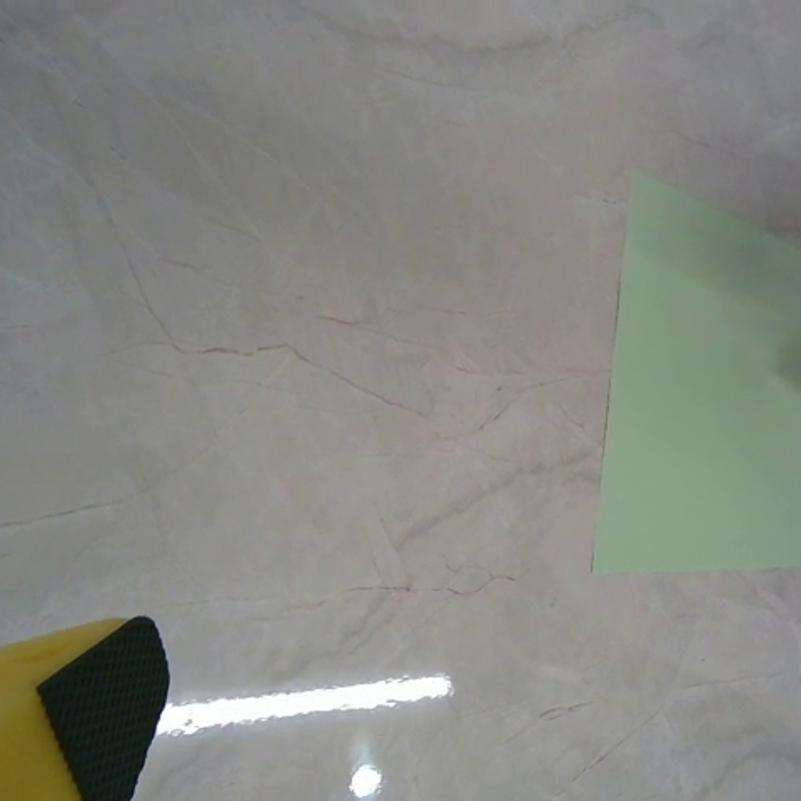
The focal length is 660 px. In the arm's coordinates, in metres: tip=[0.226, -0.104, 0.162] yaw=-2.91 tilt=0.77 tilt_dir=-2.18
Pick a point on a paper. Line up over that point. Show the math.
Paper: pixel (710, 483)
Going straight down, the gripper lands at: (214, 522)
Error right in the image ~ 0.258 m
Error up in the image ~ -0.003 m
Image right, in the arm's axes = (cos(yaw), sin(yaw)) = (cos(-2.91), sin(-2.91)) = (-0.973, -0.230)
Image up, in the arm's axes = (-sin(yaw), cos(yaw)) = (0.230, -0.973)
Move = error right * image right + error up * image up = 0.258 * (-0.973, -0.230) + (-0.003) * (0.230, -0.973) = (-0.252, -0.056) m
Goal = tip + move = (0.226, -0.104) + (-0.252, -0.056) = (-0.026, -0.160) m
Distance to move = sqrt((-0.252)**2 + (-0.056)**2) = 0.258 m
Lined up before the move (within 0.02 m)? 0.258 >= 0.02, so no
